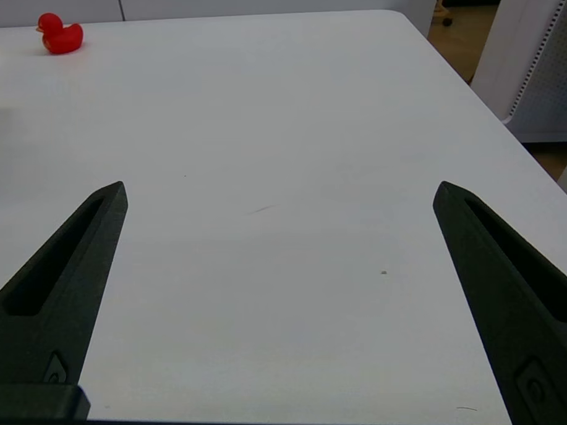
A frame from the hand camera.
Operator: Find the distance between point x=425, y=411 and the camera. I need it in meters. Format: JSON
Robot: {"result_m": 0.226}
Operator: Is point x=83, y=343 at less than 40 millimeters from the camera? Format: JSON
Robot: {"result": false}
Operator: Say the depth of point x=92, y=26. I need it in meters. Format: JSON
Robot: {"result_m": 0.644}
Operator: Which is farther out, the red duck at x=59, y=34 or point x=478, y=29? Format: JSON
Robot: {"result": "point x=478, y=29"}
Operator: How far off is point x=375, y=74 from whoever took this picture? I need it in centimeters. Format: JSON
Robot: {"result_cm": 52.5}
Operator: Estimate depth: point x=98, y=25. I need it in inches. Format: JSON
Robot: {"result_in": 25.4}
